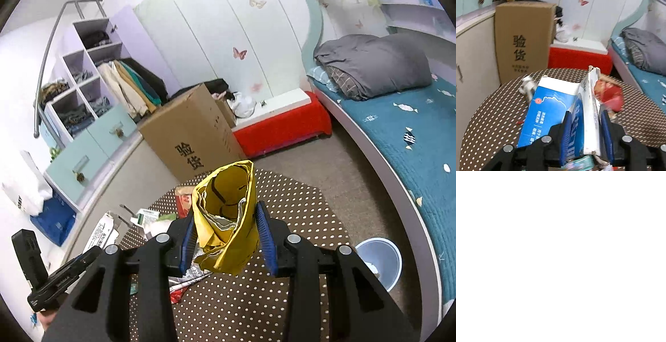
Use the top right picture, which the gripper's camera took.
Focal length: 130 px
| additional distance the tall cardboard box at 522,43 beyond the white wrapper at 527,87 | 623 mm. |
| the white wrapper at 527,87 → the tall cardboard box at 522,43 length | 735 mm. |
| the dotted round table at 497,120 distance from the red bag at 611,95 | 282 mm. |
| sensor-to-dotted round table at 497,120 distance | 248 mm. |
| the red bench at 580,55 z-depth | 1369 mm. |
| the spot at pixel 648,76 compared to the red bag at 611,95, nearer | The red bag at 611,95. |
